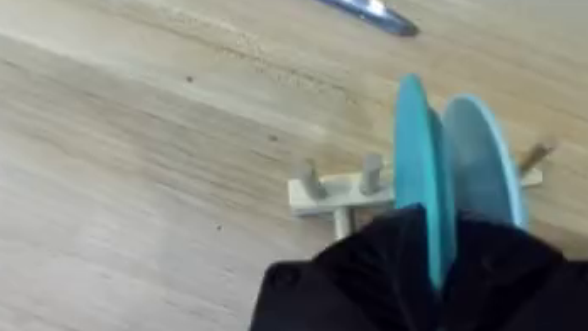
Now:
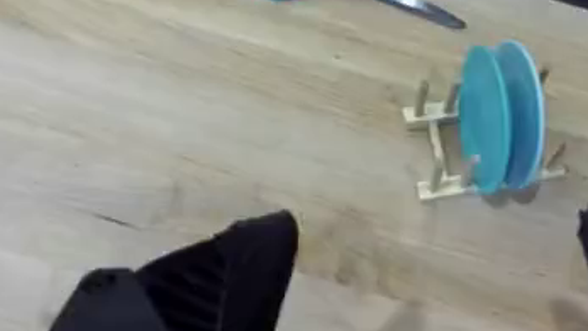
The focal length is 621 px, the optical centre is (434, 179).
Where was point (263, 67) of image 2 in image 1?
[55, 92]
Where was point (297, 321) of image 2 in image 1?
out of view
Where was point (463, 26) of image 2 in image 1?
[413, 32]
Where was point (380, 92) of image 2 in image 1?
[258, 146]
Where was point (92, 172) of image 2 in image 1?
out of view
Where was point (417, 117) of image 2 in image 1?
[314, 201]
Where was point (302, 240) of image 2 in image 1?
out of view
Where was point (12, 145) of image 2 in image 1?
out of view
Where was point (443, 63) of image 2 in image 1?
[370, 96]
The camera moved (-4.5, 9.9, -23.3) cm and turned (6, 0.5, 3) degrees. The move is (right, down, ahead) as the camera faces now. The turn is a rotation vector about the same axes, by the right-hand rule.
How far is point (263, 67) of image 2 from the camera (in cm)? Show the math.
Match in image 1: (55, 92)
Lens distortion: small
Without the rotation = (55, 92) rotated by (-6, -0.5, -3) degrees = (48, 177)
Parallax in x = 48 − 263 = -215 px
Pixels from centre = 48 − 434 = -386 px
Depth = (focal length × move right − pixels from centre × move ahead) ÷ parallax = (621 × (-4.5) − (-386) × (-23.3)) ÷ (-215) = (-2794.5 − 8993.8) ÷ (-215) = -11788.3 ÷ (-215) = 54.8 cm
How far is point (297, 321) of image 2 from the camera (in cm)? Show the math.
Match in image 1: out of view, so can't triangulate
Estimated depth ≈ 48.1 cm
